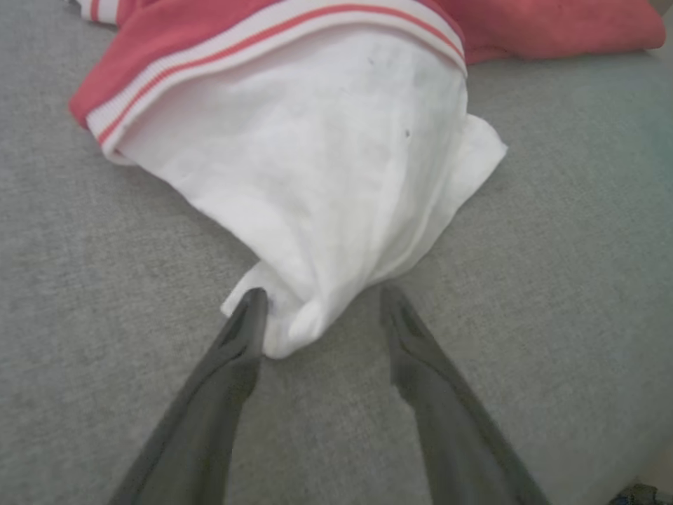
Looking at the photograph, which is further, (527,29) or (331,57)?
(527,29)

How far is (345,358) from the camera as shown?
0.347 feet

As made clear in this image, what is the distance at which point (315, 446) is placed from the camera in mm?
93

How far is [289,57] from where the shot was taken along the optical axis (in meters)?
0.106

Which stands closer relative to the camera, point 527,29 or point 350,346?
point 350,346

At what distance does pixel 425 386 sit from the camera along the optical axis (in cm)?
7.4

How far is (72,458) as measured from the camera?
0.247ft

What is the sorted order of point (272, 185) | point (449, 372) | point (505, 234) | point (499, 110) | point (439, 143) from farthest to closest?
point (499, 110) > point (505, 234) > point (439, 143) > point (272, 185) > point (449, 372)

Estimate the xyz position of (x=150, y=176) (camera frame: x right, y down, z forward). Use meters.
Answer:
(-0.063, -0.026, 0.114)

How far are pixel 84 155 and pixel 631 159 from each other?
278 mm

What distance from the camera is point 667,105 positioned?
0.264 meters

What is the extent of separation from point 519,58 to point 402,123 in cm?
16.9

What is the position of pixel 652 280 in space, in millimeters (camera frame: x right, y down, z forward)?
(156, 14, 169)

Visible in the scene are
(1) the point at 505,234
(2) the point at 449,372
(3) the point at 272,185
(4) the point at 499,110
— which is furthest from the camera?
(4) the point at 499,110

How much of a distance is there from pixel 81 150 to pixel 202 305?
7.0 cm

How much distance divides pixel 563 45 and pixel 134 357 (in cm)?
28.3

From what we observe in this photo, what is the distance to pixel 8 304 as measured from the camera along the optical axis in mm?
85

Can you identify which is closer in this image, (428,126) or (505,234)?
(428,126)

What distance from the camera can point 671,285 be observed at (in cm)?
17.4

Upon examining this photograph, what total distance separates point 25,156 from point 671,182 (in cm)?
32.6

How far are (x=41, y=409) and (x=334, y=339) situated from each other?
79 mm

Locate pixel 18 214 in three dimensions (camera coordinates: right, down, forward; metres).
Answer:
(-0.095, -0.012, 0.096)

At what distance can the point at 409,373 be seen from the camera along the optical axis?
3.11 inches
